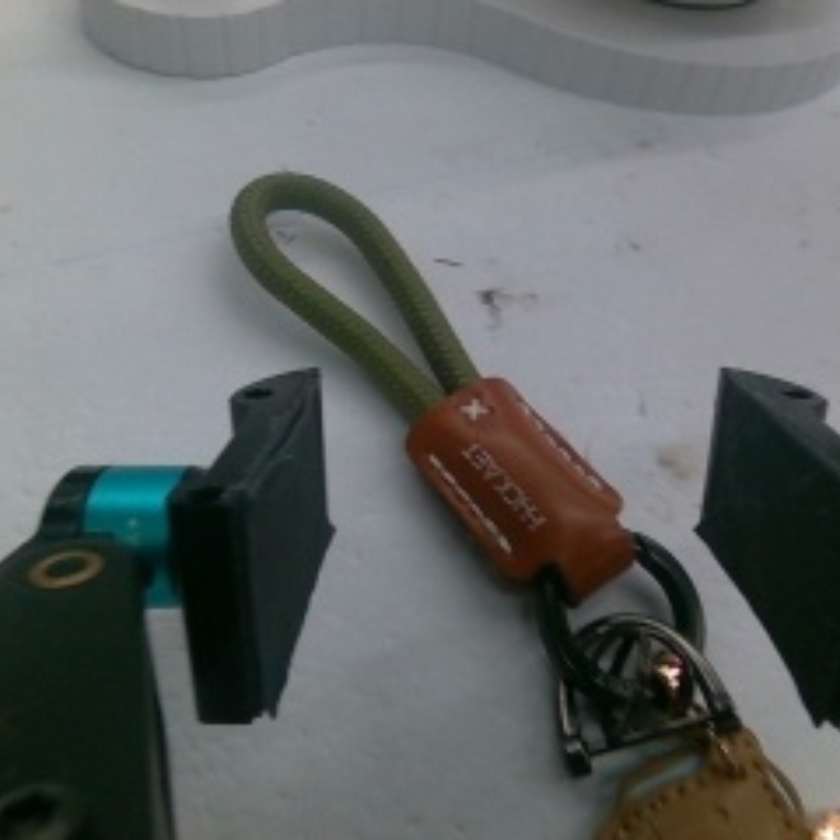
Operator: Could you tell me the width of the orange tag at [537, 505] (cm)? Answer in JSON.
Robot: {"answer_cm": 2.2}
